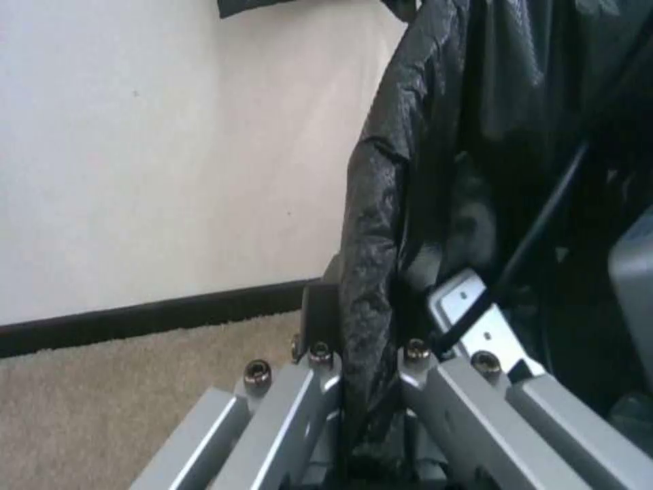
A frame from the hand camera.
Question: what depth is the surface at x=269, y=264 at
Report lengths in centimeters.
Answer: 60.0 cm

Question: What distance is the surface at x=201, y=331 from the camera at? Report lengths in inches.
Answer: 24.4 in

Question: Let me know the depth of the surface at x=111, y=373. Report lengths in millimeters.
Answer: 564 mm

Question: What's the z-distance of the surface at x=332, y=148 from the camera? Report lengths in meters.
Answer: 0.512 m

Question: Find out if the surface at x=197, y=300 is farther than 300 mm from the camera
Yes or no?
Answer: yes

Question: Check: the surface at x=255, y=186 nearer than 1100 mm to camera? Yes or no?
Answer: yes

